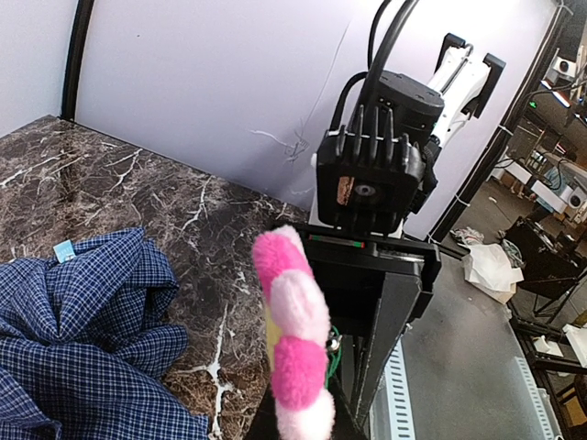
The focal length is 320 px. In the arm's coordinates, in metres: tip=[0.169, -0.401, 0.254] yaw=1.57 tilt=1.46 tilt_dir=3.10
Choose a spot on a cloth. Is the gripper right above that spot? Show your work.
Cloth: pixel (74, 353)
Going straight down, the gripper lands: below the picture
Gap right in the picture ~ -0.125 m
Gap up in the picture ~ 0.052 m
Picture right, in the arm's axes = (cos(yaw), sin(yaw)) = (cos(1.57), sin(1.57)) = (0.001, 1.000)
Picture up, in the arm's axes = (-sin(yaw), cos(yaw)) = (-1.000, 0.001)
Move = gap right * picture right + gap up * picture up = -0.125 * (0.001, 1.000) + 0.052 * (-1.000, 0.001) = (-0.052, -0.125) m
Goal = tip + move = (0.169, -0.401) + (-0.052, -0.125) = (0.117, -0.526) m
Distance to move = sqrt((-0.052)**2 + (-0.125)**2) = 0.135 m
Lined up (within 0.02 m)? 0.135 >= 0.02, so no
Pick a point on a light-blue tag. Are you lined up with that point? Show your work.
Light-blue tag: pixel (64, 249)
Going straight down, the gripper lands: below the picture
Gap right in the picture ~ -0.189 m
Gap up in the picture ~ 0.148 m
Picture right, in the arm's axes = (cos(yaw), sin(yaw)) = (cos(1.57), sin(1.57)) = (0.001, 1.000)
Picture up, in the arm's axes = (-sin(yaw), cos(yaw)) = (-1.000, 0.001)
Move = gap right * picture right + gap up * picture up = -0.189 * (0.001, 1.000) + 0.148 * (-1.000, 0.001) = (-0.148, -0.189) m
Goal = tip + move = (0.169, -0.401) + (-0.148, -0.189) = (0.021, -0.590) m
Distance to move = sqrt((-0.148)**2 + (-0.189)**2) = 0.240 m
Lined up (within 0.02 m)? 0.240 >= 0.02, so no
